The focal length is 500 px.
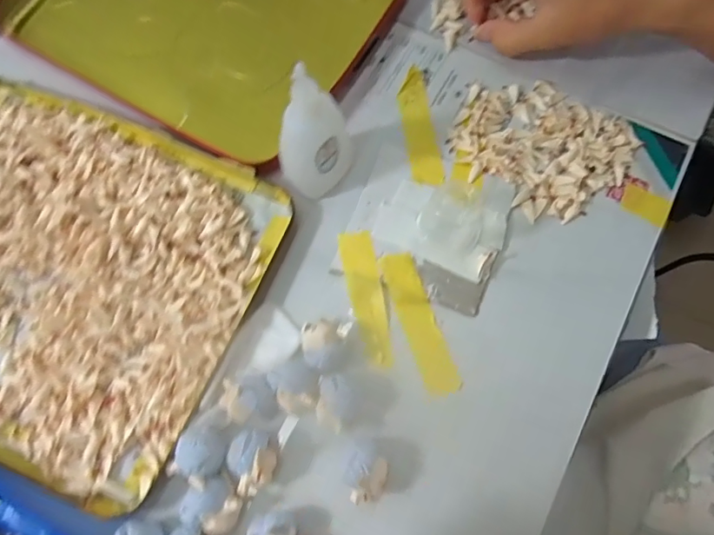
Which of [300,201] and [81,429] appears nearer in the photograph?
[81,429]

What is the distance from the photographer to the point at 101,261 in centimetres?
28.7

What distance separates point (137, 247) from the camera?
0.296 m

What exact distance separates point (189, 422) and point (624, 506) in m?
0.284

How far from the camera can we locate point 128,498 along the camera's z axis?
256 millimetres

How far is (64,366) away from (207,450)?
0.097 meters

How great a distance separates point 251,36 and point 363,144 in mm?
122

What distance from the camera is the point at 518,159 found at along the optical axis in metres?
0.316

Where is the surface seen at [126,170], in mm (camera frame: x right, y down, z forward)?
(-140, -59, 304)

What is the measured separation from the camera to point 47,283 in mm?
293

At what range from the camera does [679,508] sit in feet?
0.977

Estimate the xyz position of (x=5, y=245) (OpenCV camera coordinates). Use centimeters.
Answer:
(-20.8, -1.3, 29.8)

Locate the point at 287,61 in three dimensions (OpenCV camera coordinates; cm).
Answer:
(-4.8, -14.4, 35.1)

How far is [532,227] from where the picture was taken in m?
0.304

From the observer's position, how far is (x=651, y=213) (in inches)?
12.03

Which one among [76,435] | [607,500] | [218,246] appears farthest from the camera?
[607,500]

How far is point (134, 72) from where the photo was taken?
1.161ft

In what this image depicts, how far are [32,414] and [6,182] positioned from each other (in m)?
0.140

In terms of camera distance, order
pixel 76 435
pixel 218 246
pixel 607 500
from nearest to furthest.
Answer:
pixel 76 435 → pixel 218 246 → pixel 607 500

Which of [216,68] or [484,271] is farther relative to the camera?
[216,68]

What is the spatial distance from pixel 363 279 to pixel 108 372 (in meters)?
0.150

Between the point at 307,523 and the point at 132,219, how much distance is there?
197 millimetres
